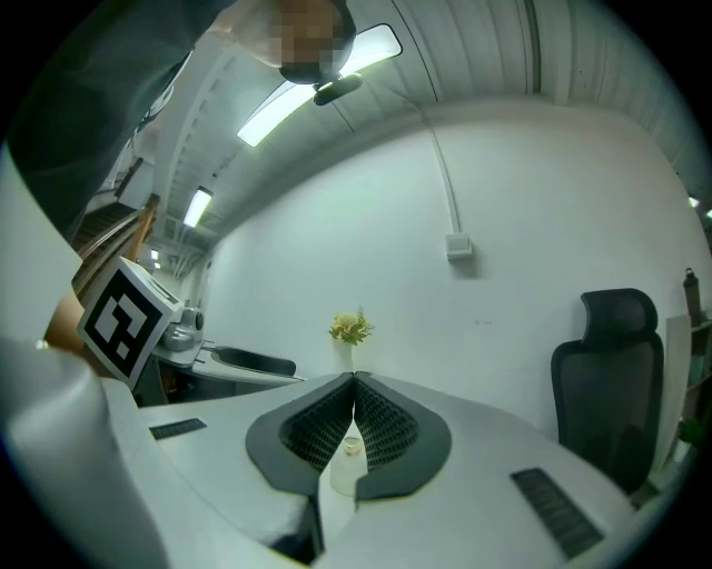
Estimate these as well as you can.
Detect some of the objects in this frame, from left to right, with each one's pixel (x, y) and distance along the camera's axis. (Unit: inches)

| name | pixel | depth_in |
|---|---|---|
| white vase | [344, 361] | 20.6 |
| green potted plant | [347, 331] | 20.0 |
| yellow flower bouquet | [352, 329] | 20.3 |
| white vase | [364, 355] | 25.2 |

